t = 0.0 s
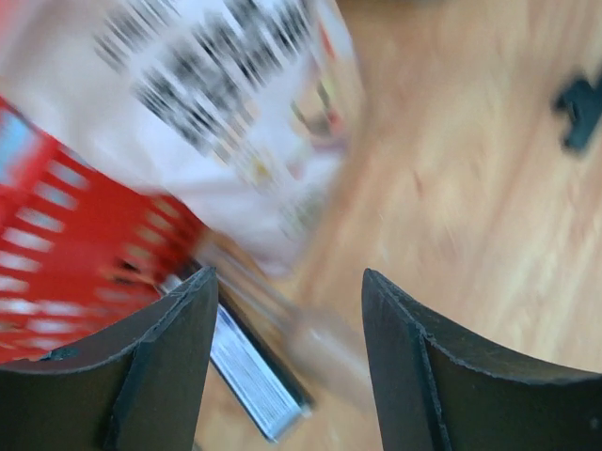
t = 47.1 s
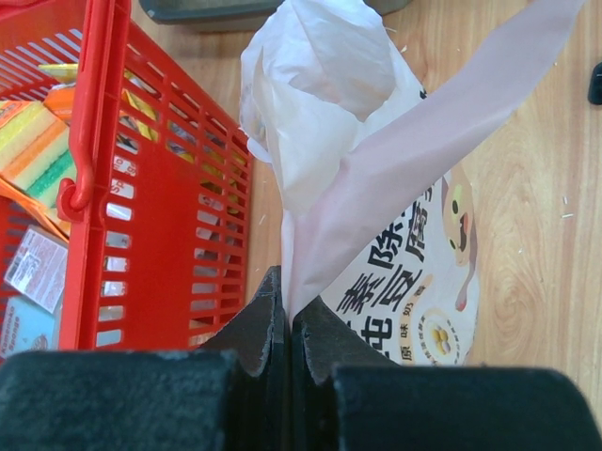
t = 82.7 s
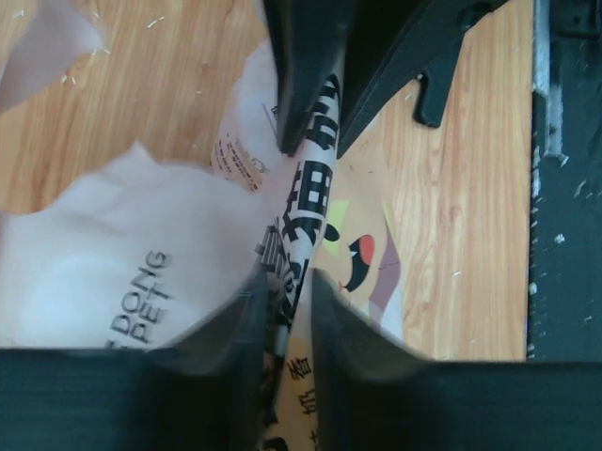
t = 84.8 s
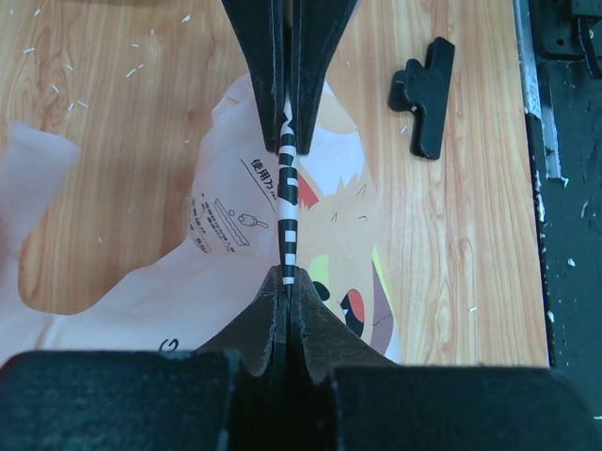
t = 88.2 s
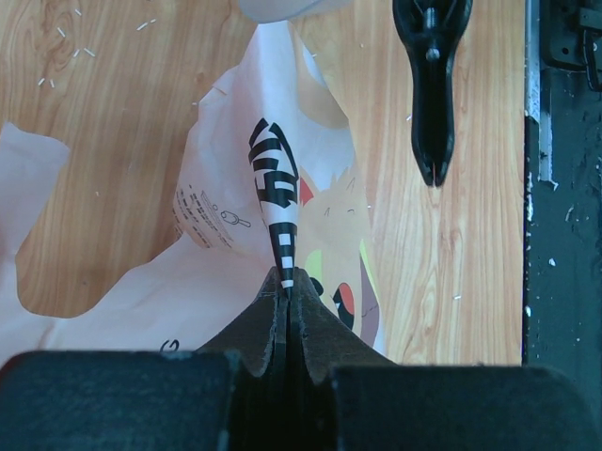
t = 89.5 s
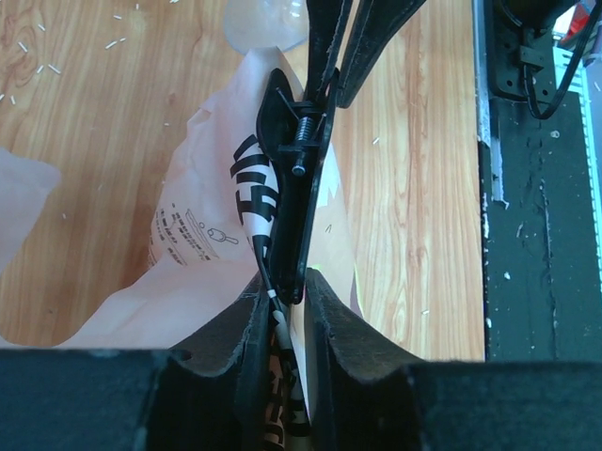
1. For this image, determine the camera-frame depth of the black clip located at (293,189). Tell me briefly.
127 millimetres.
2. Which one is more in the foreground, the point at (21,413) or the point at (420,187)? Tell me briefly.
The point at (21,413).
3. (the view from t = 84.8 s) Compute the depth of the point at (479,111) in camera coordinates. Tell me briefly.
322 millimetres, roughly.
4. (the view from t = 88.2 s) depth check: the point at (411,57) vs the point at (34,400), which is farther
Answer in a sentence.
The point at (411,57) is further.
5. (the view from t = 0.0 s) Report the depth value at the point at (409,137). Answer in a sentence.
It's roughly 426 millimetres from the lens.
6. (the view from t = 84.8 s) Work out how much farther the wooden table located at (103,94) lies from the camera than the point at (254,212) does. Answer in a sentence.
The wooden table located at (103,94) is 136 millimetres farther back.
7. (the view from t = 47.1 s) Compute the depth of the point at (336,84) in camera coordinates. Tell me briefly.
Around 151 millimetres.
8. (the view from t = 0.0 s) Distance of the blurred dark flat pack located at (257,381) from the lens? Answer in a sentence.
The blurred dark flat pack located at (257,381) sits about 348 millimetres away.
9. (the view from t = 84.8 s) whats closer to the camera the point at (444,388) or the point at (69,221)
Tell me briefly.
Looks like the point at (444,388).
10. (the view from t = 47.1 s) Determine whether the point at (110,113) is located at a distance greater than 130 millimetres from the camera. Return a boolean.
true
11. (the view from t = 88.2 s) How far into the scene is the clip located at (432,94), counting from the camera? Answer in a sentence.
I'd say 126 millimetres.
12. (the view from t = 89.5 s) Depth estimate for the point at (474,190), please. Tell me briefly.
About 350 millimetres.
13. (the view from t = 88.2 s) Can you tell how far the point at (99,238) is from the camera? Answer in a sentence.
The depth is 265 millimetres.
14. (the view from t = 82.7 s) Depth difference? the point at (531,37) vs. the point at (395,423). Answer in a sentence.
That's about 287 millimetres.
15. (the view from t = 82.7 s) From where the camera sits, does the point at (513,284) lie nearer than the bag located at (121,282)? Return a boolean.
false
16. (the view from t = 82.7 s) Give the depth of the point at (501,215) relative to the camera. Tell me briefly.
Around 307 millimetres.
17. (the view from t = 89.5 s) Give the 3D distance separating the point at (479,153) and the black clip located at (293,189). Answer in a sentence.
It's about 289 millimetres.
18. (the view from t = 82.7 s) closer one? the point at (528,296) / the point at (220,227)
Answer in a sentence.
The point at (220,227) is nearer the lens.
